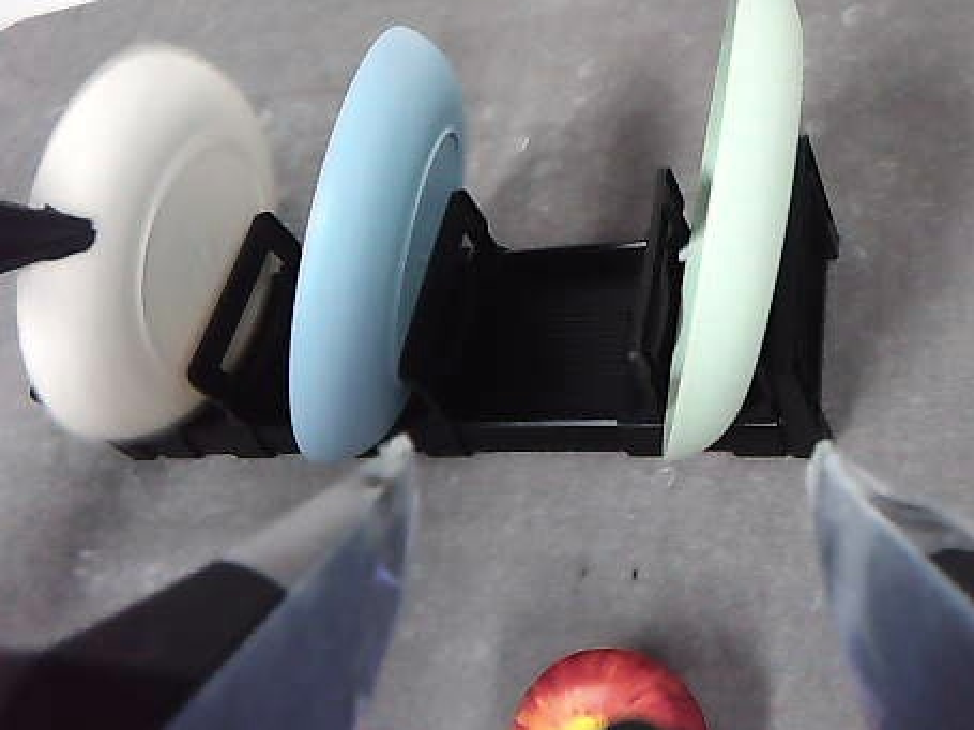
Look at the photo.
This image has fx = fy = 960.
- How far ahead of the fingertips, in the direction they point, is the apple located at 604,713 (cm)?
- That'd be 13.7 cm.
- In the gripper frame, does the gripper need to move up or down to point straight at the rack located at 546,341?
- Move down.
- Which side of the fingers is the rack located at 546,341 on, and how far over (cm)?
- It's 3.5 cm to the left.
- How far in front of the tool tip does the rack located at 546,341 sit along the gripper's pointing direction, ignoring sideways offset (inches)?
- Approximately 13.3 in.
